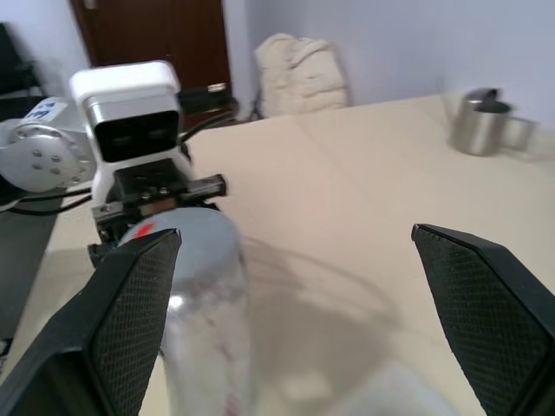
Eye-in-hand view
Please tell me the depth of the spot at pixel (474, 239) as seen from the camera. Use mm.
roughly 81 mm
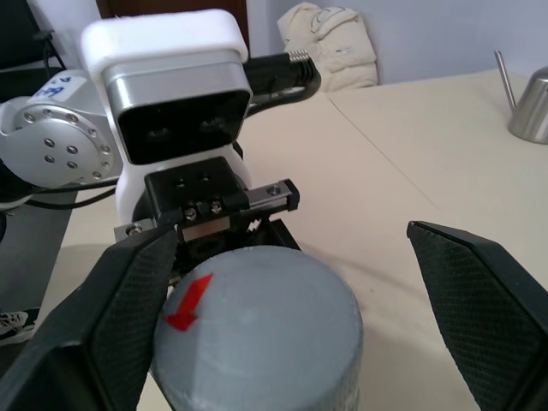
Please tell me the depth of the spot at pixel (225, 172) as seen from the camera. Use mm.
roughly 140 mm
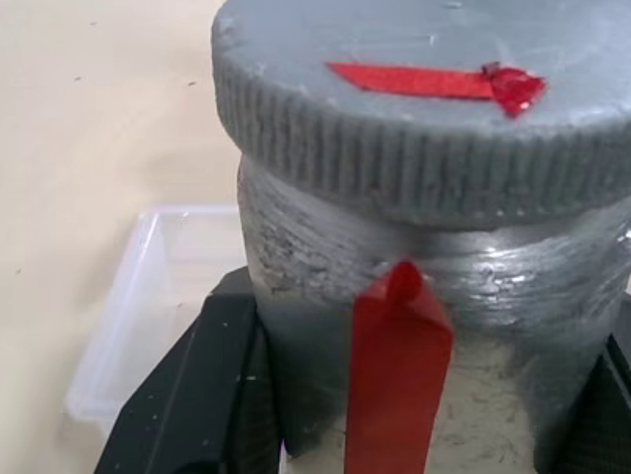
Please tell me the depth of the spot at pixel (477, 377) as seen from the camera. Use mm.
roughly 60 mm
